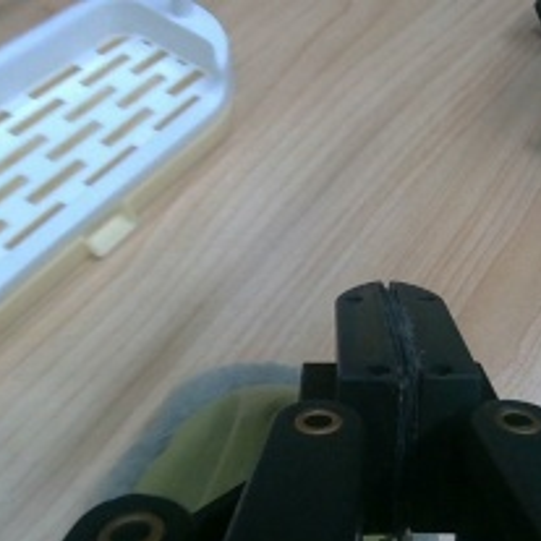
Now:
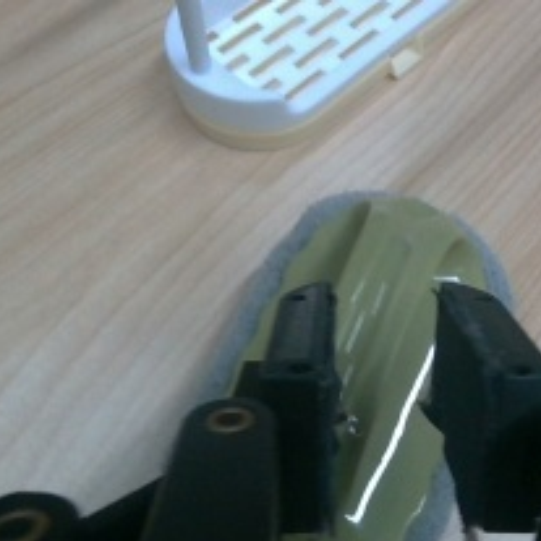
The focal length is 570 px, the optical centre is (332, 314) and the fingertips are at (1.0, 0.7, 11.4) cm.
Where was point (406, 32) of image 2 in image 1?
[102, 201]
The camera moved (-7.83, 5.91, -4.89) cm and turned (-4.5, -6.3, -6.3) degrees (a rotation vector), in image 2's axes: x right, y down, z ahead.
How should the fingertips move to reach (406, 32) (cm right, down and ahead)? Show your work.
In image 1: (102, 201)
Lens distortion: small
Corrected for the turn = (102, 201) rotated by (4.5, 6.3, 6.3) degrees = (184, 138)
Shift in x = 184 - 406 = -222 px
Pixels from centre = 184 - 332 = -148 px
Depth = (focal length * move right - pixels from centre * move ahead) / shift = (570 * (-7.83) - (-148) * (-4.89)) / (-222) = (-4463.1 - 723.72) / (-222) = -5186.82 / (-222) = 23.4 cm
Right of the camera = (x - centre x) * depth / focal length = (406 - 332) * 23.4 / 570 = 3.0 cm
Down from the camera = (y - centre y) * depth / focal length = (32 - 314) * 23.4 / 570 = -11.6 cm
From the fingertips = (right, down, depth) - fingertips = (3.0, -11.6, 23.4) - (1.0, 0.7, 11.4) = (2.0, -12.3, 12.0) cm
Is that point where the fingertips would close? no
